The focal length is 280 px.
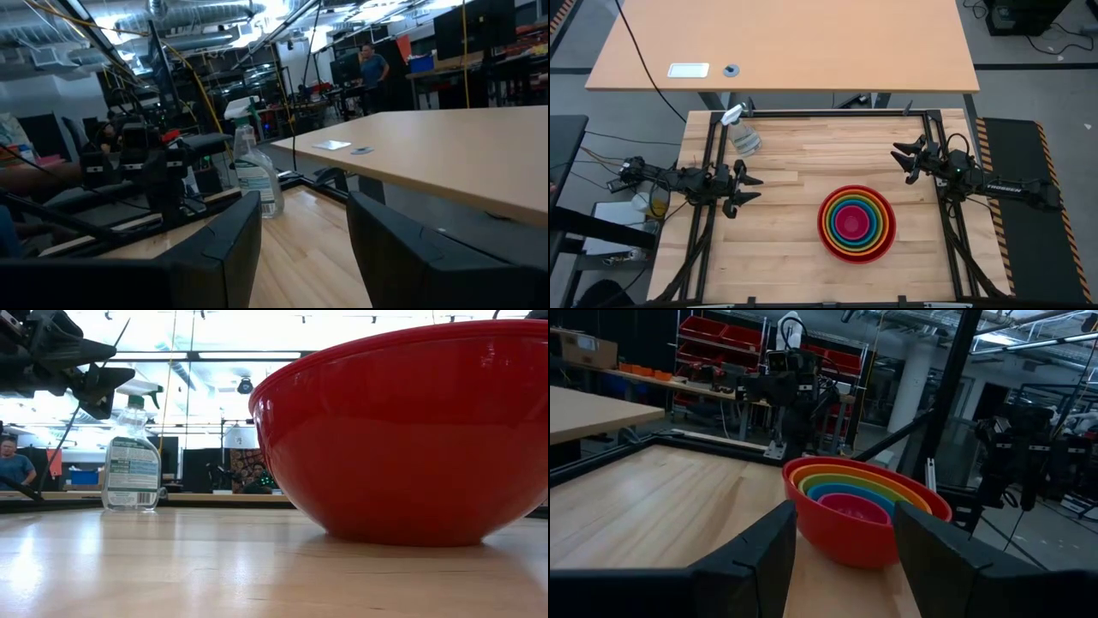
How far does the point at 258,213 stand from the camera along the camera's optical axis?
9.4 centimetres

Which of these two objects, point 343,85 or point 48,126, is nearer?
point 48,126

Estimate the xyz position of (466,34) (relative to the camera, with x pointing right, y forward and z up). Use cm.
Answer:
(162.1, 232.2, 102.7)

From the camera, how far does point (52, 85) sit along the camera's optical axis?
4.11m

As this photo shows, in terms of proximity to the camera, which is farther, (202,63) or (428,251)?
(202,63)

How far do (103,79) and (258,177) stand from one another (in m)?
4.95

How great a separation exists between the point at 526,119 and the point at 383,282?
42.37 inches

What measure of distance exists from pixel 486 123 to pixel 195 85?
4.385 feet

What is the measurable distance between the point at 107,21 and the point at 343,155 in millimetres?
4157

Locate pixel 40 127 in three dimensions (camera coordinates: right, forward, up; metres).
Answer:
(-3.066, 3.600, 0.357)

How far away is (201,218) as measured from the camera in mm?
717

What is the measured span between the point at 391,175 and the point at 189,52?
17.104 ft

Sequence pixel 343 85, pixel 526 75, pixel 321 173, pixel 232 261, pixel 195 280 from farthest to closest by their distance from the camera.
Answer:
1. pixel 343 85
2. pixel 526 75
3. pixel 321 173
4. pixel 232 261
5. pixel 195 280

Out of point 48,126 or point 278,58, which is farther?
point 278,58

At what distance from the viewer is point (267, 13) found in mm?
4973

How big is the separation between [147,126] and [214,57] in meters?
5.22

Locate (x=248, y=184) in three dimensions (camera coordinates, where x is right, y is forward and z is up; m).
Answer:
(-0.059, 0.642, -0.067)

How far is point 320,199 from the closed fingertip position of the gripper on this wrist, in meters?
0.54

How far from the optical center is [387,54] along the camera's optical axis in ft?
11.91

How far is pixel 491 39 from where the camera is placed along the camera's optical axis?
2.20 meters

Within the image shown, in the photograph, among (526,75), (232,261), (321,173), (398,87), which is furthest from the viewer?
(398,87)

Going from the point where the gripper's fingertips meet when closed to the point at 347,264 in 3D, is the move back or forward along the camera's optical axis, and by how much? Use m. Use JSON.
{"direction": "forward", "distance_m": 0.277}

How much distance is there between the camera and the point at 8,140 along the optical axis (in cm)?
253.0

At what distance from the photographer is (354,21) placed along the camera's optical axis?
5.34 metres

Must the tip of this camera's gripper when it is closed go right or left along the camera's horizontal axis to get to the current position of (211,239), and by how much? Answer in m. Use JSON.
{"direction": "left", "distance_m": 0.026}

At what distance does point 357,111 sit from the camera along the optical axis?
4475 mm

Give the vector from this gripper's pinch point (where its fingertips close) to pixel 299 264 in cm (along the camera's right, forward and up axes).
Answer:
(2.6, 30.0, -14.3)
